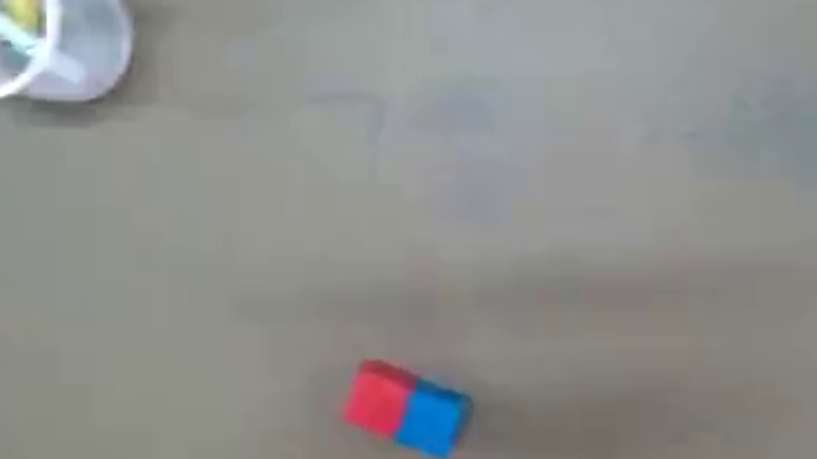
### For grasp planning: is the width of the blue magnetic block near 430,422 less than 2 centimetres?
no

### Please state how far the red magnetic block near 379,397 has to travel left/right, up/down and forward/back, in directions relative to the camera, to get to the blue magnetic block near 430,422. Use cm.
right: 3.2, down: 1.5, forward: 0.2

